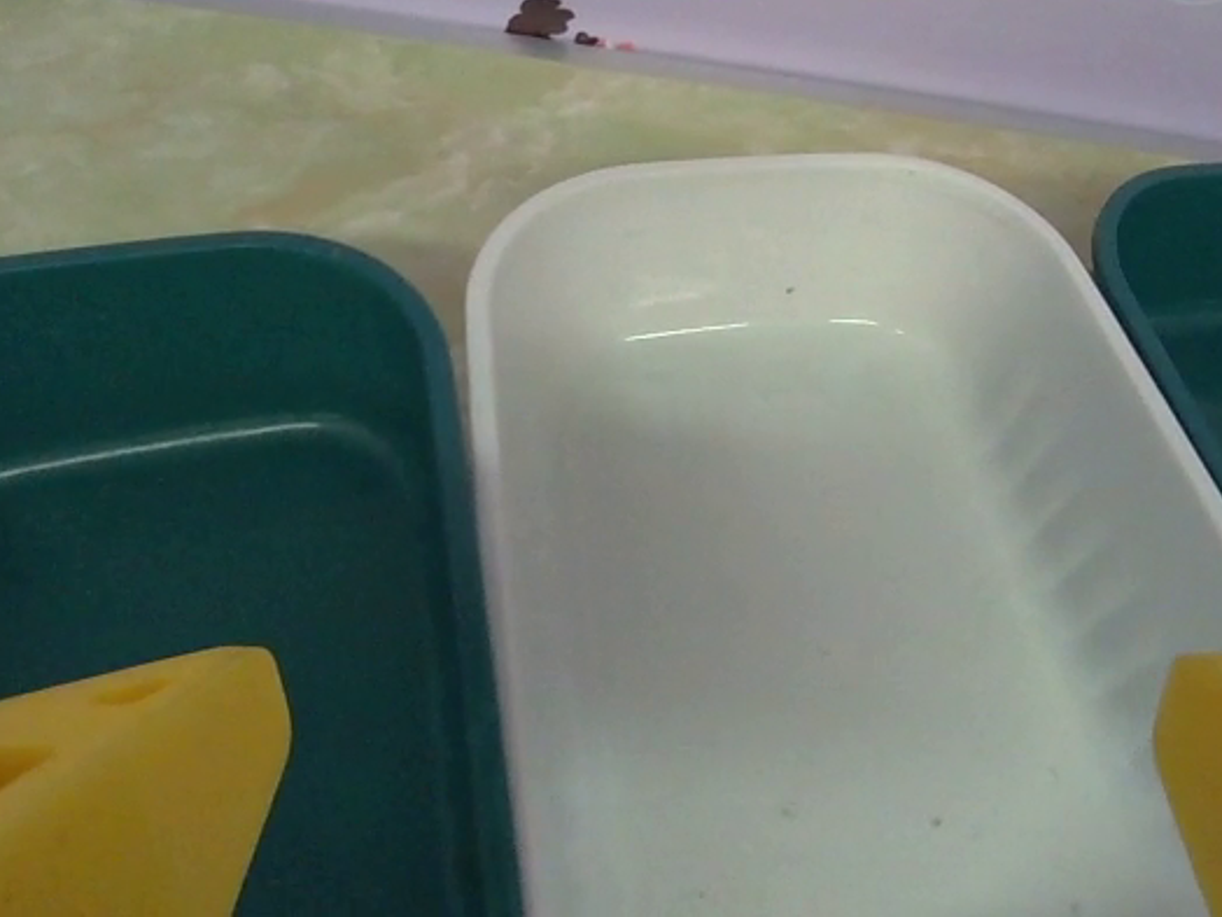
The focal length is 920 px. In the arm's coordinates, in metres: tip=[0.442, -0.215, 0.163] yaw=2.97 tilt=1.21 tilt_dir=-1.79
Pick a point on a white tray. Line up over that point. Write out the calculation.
White tray: pixel (780, 498)
Where the gripper would land: (629, 889)
Gap right in the picture: about 0.036 m
Gap up in the picture: about 0.102 m
Picture right, in the arm's axes = (cos(yaw), sin(yaw)) = (cos(2.97), sin(2.97)) = (-0.985, 0.171)
Picture up, in the arm's axes = (-sin(yaw), cos(yaw)) = (-0.171, -0.985)
Move = gap right * picture right + gap up * picture up = 0.036 * (-0.985, 0.171) + 0.102 * (-0.171, -0.985) = (-0.053, -0.094) m
Goal = tip + move = (0.442, -0.215) + (-0.053, -0.094) = (0.389, -0.309) m
Length of the move = sqrt((-0.053)^2 + (-0.094)^2) = 0.108 m
Already lined up (within 0.02 m)? 0.108 >= 0.02, so no
